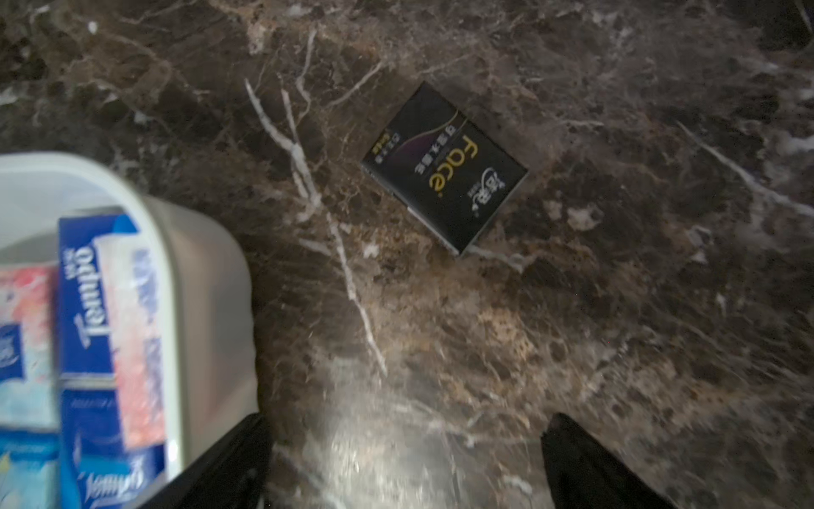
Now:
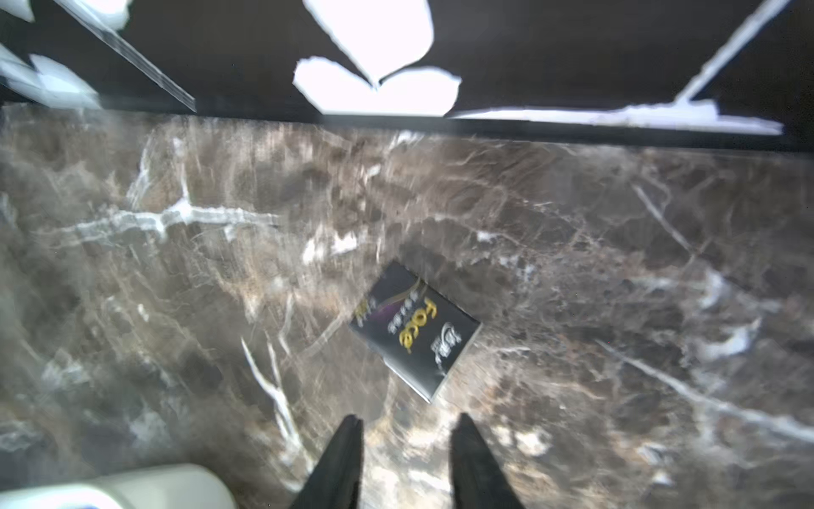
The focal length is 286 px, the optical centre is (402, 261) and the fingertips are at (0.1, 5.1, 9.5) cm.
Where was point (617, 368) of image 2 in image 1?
[691, 153]
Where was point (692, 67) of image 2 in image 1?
out of view
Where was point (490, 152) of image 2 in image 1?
out of view
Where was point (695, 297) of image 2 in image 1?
[798, 87]
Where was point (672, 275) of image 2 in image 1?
[783, 60]
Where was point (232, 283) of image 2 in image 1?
[230, 8]
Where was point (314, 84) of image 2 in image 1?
out of view
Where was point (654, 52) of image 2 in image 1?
out of view
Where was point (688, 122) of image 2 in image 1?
out of view
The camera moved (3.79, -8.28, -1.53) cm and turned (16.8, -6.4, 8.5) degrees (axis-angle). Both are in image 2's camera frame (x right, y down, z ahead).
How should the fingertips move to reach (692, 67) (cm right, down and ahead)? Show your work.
Match in image 1: out of view, so can't triangulate
Depth by eye ≈ 16.0 cm
Right of the camera ≈ 16.3 cm
Down from the camera ≈ -10.2 cm
Offset = (right, down, depth) - fingertips = (16.3, -10.2, 16.0) - (0.1, 5.1, 9.5) = (16.2, -15.3, 6.5) cm
Between the fingers? no
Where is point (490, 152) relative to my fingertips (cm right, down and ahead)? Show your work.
Match in image 1: out of view, so can't triangulate
Depth by eye ≈ 19.6 cm
Right of the camera ≈ 6.0 cm
Down from the camera ≈ -7.0 cm
Offset = (right, down, depth) - fingertips = (6.0, -7.0, 19.6) - (0.1, 5.1, 9.5) = (5.9, -12.1, 10.1) cm
Between the fingers? no
